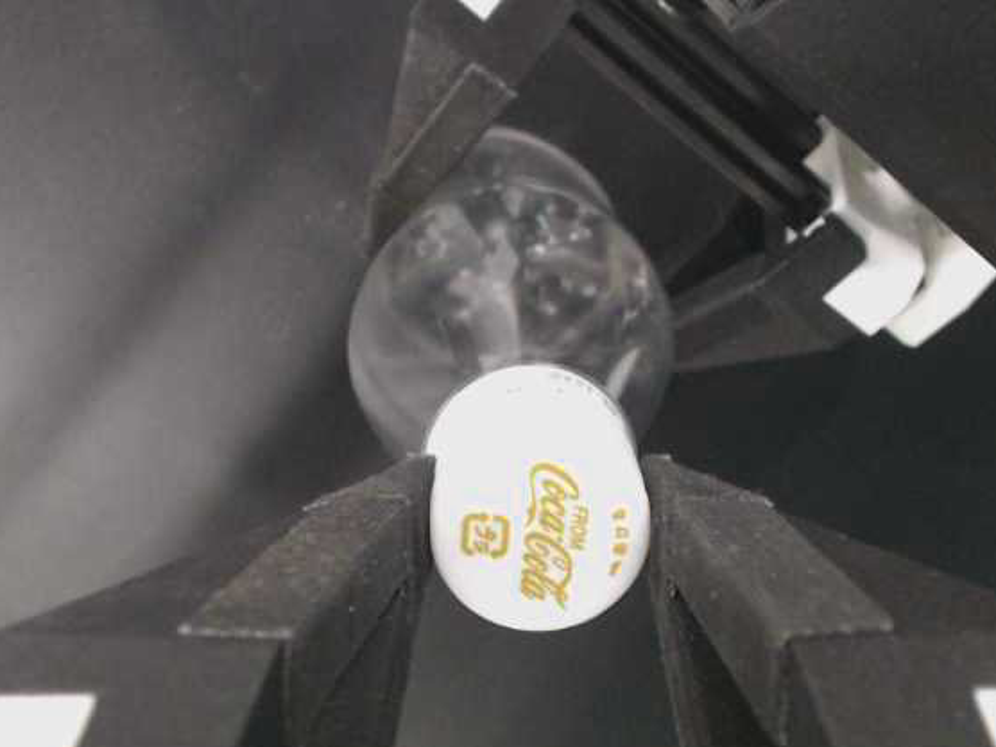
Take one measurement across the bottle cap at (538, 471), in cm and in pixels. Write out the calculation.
Real size ≈ 3.8 cm
Endpoints: (534, 364), (544, 630)
Size in pixels = sqrt((544 - 534)^2 + (630 - 364)^2) = 266 px
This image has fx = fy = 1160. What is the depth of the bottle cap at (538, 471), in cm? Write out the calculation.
Distance from the camera = focal length * real size / size in pixels = 1160 * 3.8 / 266 = 16.6 cm
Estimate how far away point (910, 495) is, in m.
0.383
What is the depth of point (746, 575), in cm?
10.8
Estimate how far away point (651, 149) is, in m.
0.338
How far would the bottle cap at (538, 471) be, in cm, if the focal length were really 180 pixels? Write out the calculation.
Distance from the camera = focal length * real size / size in pixels = 180 * 3.8 / 266 = 2.6 cm
